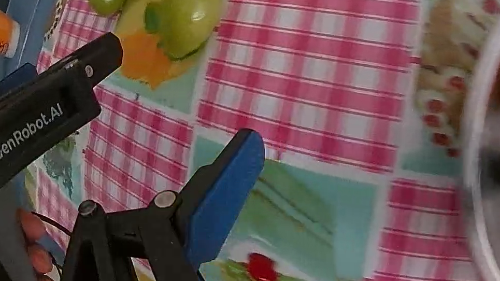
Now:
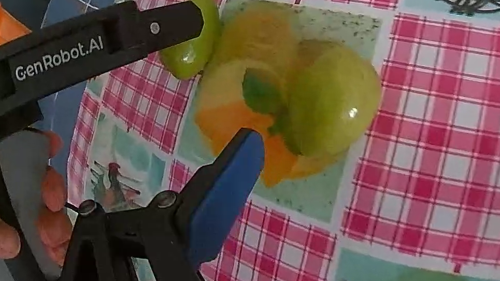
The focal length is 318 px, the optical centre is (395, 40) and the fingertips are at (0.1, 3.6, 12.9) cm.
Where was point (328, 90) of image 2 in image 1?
out of view
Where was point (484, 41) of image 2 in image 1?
out of view
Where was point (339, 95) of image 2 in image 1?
[184, 2]
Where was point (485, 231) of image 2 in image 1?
[299, 120]
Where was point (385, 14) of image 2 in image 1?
out of view
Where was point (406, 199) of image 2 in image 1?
[239, 89]
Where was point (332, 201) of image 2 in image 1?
[191, 95]
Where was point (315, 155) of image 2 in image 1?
[181, 58]
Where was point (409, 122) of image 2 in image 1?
[245, 27]
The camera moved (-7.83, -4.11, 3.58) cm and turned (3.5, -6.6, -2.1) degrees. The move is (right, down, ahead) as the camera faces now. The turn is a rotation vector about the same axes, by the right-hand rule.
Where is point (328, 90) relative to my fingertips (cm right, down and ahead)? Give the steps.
Same point in image 1: out of view, so can't triangulate
Estimated depth ≈ 13.3 cm
Right of the camera = (x − centre x) × depth ÷ focal length = (328 − 395) × 13.3 ÷ 318 = -2.8 cm
Down from the camera = (y − centre y) × depth ÷ focal length = (90 − 40) × 13.3 ÷ 318 = 2.1 cm
Offset = (right, down, depth) − fingertips = (-2.8, 2.1, 13.3) − (0.1, 3.6, 12.9) = (-2.9, -1.5, 0.4) cm
Between the fingers? maybe
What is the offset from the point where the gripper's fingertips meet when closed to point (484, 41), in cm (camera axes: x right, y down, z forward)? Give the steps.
Same point in image 1: out of view, so can't triangulate
Estimated depth ≈ 16.5 cm
Right of the camera ≈ 4.8 cm
Down from the camera ≈ 0.0 cm
Offset = (right, down, depth) − fingertips = (4.8, 0.0, 16.5) − (0.1, 3.6, 12.9) = (4.7, -3.6, 3.6) cm
Between the fingers? no
